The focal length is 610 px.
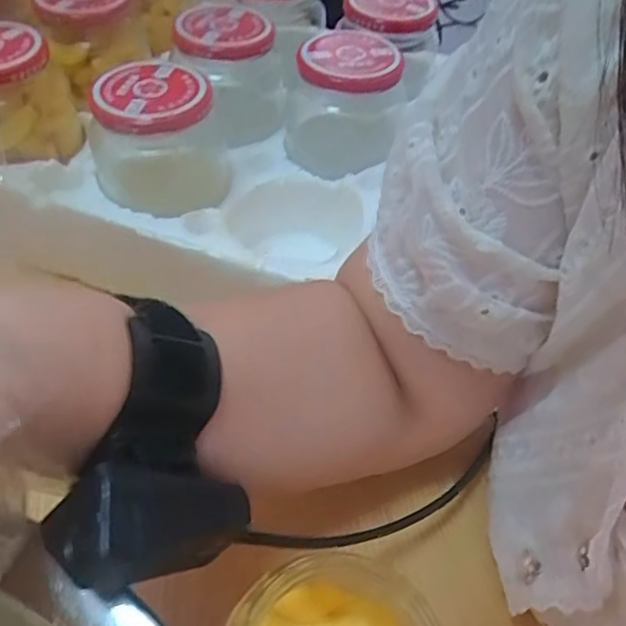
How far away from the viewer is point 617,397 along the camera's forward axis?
9.23 inches

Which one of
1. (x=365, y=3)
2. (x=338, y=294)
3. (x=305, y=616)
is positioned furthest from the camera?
(x=365, y=3)

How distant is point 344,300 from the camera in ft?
1.00

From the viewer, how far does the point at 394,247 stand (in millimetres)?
272

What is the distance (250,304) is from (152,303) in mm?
60

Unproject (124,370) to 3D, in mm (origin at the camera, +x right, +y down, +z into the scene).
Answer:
(-62, 19, 201)

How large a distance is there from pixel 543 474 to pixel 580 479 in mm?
28

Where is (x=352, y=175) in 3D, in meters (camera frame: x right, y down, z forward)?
(0.027, -0.095, 0.421)

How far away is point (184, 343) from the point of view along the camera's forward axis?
223 mm

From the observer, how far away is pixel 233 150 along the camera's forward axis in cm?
43.9

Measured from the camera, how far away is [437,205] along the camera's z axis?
25.2 centimetres

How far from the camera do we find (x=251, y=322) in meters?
0.28

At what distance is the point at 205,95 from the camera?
0.36 m

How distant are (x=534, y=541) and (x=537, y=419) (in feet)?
0.19

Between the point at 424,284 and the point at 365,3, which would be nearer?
the point at 424,284

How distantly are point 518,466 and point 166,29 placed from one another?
0.43 metres

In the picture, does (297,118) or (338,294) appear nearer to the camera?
(338,294)

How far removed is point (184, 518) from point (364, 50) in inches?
12.61

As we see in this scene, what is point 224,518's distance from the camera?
0.23m

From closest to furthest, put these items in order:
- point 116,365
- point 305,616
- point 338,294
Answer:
point 116,365 → point 305,616 → point 338,294

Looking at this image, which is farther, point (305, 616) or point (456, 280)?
point (456, 280)

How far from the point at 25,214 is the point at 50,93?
0.321ft

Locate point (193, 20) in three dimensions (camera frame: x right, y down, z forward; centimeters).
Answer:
(-8.2, -20.2, 41.9)
